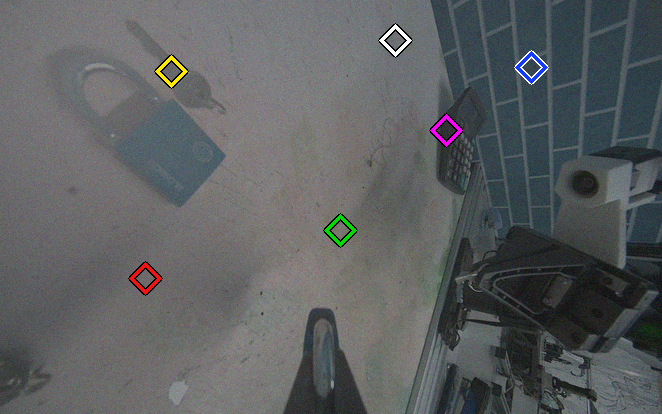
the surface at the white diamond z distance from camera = 29 cm.
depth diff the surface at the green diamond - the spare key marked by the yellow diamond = 10 cm.
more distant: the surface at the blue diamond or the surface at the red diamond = The surface at the blue diamond.
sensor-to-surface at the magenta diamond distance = 39 cm.
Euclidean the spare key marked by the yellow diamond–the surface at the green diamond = 16 cm.
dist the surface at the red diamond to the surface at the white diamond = 34 cm.
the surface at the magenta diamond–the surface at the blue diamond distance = 20 cm.
